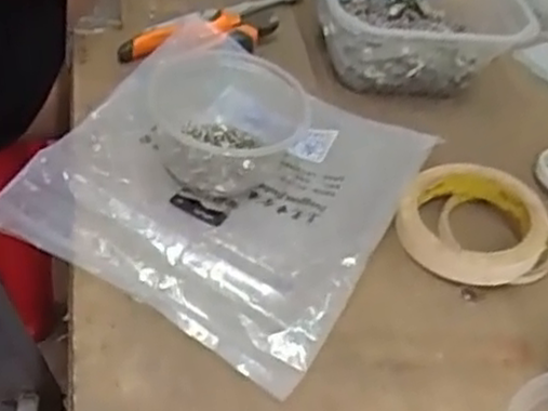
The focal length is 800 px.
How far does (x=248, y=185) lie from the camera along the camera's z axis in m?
0.578

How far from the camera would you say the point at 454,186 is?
60.1cm

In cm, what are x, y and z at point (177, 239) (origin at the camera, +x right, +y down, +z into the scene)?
(-6.5, 2.3, 53.1)

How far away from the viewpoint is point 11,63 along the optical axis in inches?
38.53

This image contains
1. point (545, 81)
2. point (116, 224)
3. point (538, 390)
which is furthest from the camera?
point (545, 81)

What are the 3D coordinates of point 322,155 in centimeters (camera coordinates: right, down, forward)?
(3.6, -3.9, 62.5)

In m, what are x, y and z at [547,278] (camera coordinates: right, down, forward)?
(0.186, 0.050, 0.579)

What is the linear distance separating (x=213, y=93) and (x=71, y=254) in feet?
0.638

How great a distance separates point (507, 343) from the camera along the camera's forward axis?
0.533m

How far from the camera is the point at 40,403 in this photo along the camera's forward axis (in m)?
1.013

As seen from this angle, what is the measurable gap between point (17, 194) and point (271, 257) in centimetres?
18.0

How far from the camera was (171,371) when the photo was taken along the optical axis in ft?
1.522

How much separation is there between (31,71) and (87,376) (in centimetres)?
64.3

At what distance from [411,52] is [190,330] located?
318 mm

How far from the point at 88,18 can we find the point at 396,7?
27.7 cm

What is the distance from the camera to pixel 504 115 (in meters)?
0.722

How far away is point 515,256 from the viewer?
552 millimetres

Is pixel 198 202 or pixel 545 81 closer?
pixel 198 202

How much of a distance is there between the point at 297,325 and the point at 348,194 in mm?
124

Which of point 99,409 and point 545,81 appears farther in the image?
point 545,81

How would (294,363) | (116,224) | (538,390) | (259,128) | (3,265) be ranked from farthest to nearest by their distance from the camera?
(3,265), (259,128), (116,224), (294,363), (538,390)

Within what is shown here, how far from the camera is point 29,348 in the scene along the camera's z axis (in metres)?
0.990

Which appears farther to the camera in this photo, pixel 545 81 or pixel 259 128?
pixel 545 81
